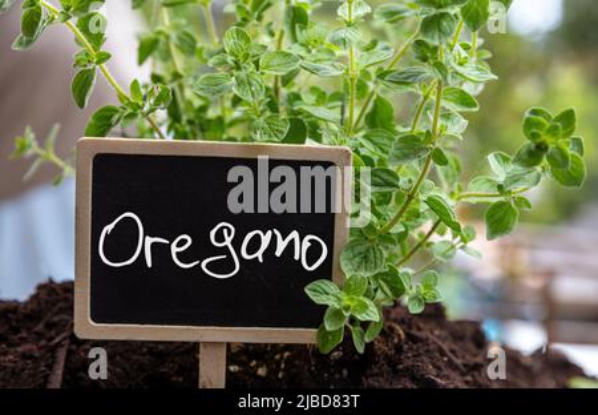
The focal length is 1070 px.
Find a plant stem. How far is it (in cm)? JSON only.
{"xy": [423, 170], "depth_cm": 39.2}
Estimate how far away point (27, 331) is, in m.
0.477
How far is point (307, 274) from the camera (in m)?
0.413
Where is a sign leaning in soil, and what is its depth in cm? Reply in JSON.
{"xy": [205, 240], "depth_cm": 41.1}
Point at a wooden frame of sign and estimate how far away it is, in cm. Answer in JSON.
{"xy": [192, 333], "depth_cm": 41.2}
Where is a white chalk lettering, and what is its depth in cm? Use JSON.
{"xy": [221, 241], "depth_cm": 41.2}
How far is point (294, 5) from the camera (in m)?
0.424
